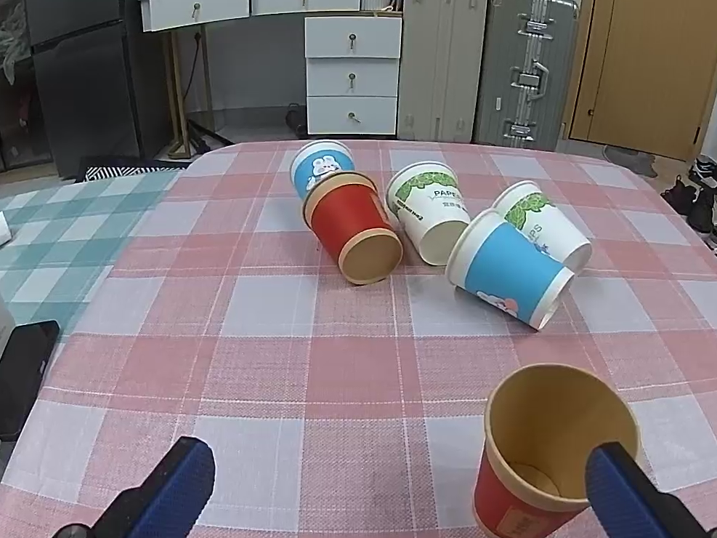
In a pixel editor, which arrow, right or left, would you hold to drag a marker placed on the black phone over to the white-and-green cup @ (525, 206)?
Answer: right
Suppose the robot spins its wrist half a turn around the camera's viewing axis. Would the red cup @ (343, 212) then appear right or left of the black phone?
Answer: left
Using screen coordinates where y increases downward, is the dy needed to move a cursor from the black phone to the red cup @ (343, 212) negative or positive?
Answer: negative
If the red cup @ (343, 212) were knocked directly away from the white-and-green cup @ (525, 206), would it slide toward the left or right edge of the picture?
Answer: left
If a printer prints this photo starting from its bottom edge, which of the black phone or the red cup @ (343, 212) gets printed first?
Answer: the black phone
